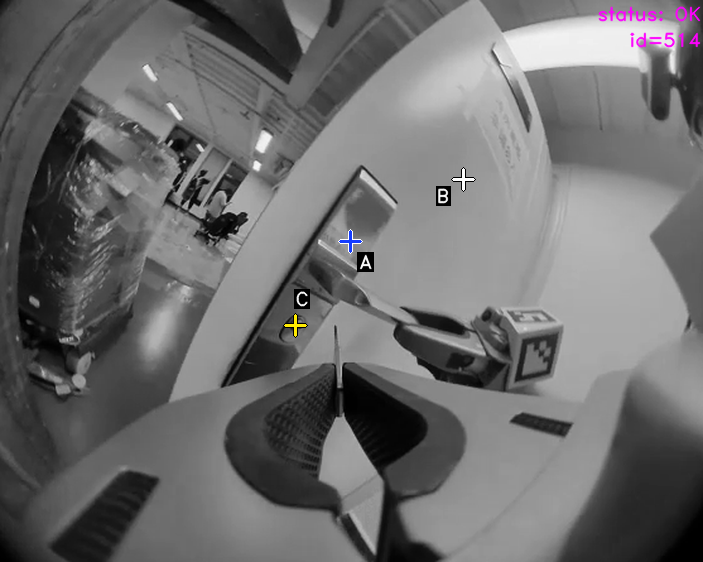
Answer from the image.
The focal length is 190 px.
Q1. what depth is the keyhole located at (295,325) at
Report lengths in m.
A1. About 0.217 meters.

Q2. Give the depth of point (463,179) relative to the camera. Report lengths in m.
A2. About 0.293 meters.

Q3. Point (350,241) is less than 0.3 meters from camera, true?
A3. Yes.

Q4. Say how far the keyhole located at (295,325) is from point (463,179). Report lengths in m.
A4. About 0.363 meters.

